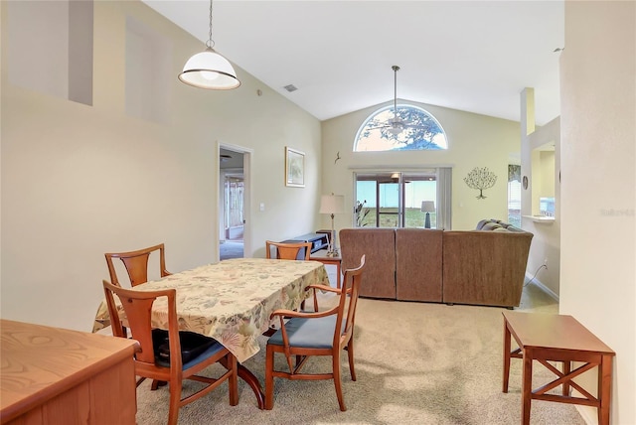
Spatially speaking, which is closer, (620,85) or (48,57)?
(620,85)

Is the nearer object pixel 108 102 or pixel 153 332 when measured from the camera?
pixel 153 332

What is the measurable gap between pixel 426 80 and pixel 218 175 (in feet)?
12.7

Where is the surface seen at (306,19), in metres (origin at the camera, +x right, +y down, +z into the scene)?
(-0.13, -2.12, 3.80)

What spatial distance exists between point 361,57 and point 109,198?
3.73 metres

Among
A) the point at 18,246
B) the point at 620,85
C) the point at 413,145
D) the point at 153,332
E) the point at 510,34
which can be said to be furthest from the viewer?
the point at 413,145

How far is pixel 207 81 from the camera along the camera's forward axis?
250 centimetres

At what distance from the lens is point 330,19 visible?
3.83 metres

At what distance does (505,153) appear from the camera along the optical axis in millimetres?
7531

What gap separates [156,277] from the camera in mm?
3514

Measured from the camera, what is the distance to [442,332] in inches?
124

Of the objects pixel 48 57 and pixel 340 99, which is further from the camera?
pixel 340 99

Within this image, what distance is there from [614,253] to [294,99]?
5.84m

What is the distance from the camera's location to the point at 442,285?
3939 mm

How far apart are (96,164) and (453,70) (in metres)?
4.78

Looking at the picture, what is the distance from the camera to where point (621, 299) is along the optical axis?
151 cm

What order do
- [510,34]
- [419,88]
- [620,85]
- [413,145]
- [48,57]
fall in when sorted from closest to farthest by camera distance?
[620,85] < [48,57] < [510,34] < [419,88] < [413,145]

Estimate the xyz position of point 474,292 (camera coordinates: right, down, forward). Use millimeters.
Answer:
(1744, 891, 3865)

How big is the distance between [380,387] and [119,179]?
8.96 ft

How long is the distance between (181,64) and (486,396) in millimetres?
4073

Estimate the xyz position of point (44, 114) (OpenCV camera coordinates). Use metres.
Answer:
(-1.97, -0.71, 2.50)

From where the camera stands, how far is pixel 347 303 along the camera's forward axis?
384 centimetres

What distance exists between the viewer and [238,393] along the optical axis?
82.5 inches
